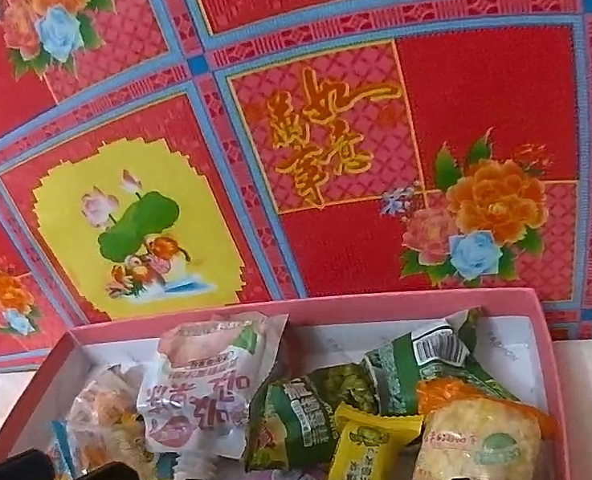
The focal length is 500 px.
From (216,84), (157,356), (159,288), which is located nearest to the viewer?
(216,84)

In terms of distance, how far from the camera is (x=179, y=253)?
0.245 m

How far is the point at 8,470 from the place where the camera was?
14.8 centimetres

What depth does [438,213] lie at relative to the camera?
0.201m

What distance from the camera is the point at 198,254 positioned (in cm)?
24.2

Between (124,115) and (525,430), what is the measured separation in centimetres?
20.1

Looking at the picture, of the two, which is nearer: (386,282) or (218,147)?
(218,147)

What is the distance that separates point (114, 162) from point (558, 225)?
7.82 inches

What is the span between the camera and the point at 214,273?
0.248 m

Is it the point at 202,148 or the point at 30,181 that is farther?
the point at 30,181

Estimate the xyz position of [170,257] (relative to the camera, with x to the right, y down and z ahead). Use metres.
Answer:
(-0.064, 0.007, 0.247)

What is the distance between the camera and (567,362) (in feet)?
0.652

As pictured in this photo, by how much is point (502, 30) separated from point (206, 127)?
4.76 inches

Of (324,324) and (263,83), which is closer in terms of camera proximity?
(263,83)

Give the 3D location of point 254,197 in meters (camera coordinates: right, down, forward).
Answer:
(-0.018, -0.019, 0.217)

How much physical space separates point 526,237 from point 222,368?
0.146 meters

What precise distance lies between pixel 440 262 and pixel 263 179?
85mm

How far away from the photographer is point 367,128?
0.189 meters

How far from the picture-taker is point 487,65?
0.532 ft

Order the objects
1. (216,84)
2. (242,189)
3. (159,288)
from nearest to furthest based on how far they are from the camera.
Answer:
(216,84) < (242,189) < (159,288)

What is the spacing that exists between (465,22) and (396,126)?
50 millimetres

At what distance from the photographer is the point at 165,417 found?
21.4 cm

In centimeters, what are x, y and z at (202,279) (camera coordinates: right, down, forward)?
(-4.8, 1.9, 25.2)
